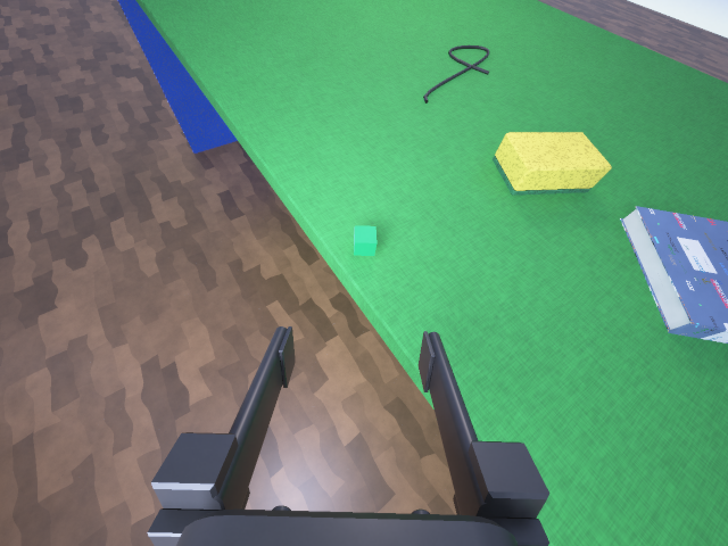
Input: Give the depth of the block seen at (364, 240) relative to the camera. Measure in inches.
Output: 9.9in
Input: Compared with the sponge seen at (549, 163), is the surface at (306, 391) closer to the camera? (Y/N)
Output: N
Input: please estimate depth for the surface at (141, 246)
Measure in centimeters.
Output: 102.8cm
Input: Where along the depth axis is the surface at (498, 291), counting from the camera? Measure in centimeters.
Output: 25.7cm
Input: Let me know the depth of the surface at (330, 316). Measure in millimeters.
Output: 943mm
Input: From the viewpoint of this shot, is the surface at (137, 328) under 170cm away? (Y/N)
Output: Y
